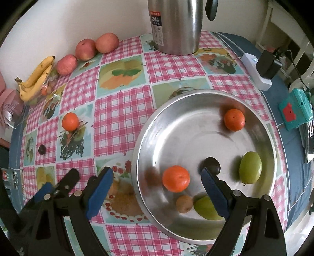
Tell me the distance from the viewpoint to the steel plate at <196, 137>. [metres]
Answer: 0.19 metres
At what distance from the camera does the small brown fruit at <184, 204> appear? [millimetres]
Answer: 139 millimetres
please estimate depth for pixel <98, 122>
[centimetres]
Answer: 21 centimetres
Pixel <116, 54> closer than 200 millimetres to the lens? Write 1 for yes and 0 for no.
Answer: 0
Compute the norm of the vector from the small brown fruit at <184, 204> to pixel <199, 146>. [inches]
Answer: 4 inches
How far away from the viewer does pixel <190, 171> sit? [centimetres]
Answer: 17 centimetres
